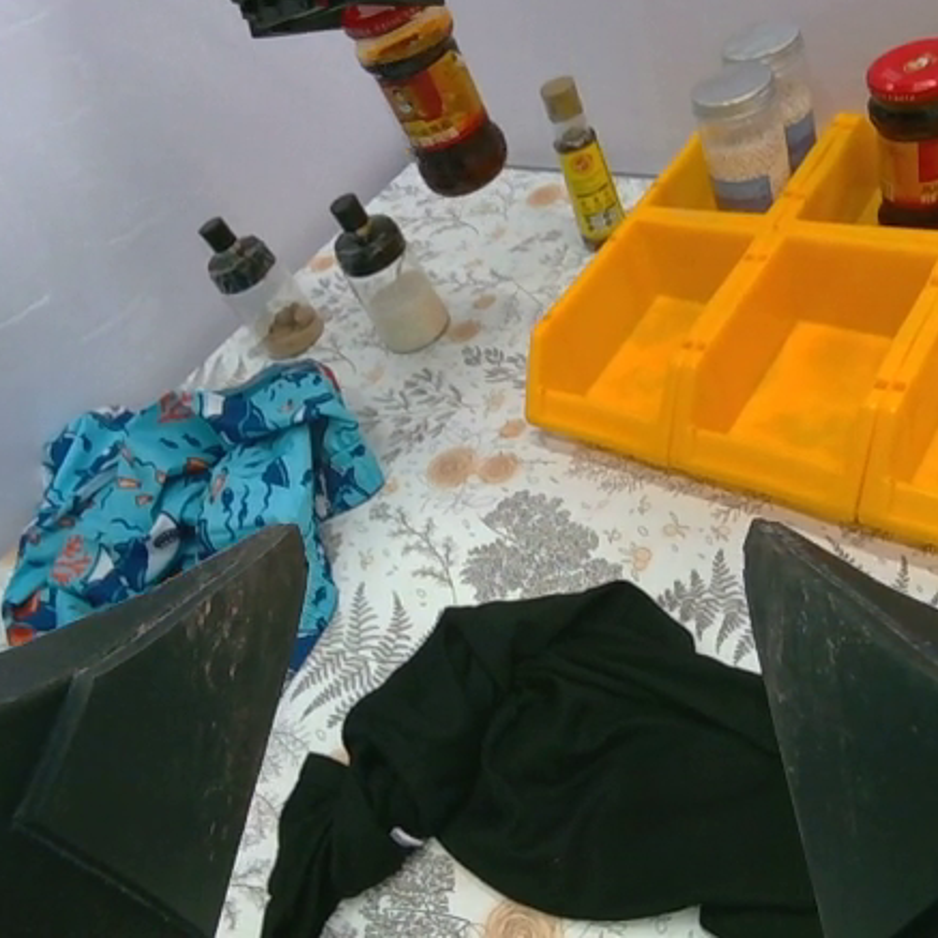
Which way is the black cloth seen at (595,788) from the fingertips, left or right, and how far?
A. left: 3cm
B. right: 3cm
B.
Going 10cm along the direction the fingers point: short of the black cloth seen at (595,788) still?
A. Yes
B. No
B.
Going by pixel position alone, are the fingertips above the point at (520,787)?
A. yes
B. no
A.
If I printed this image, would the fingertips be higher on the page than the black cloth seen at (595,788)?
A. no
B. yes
B.
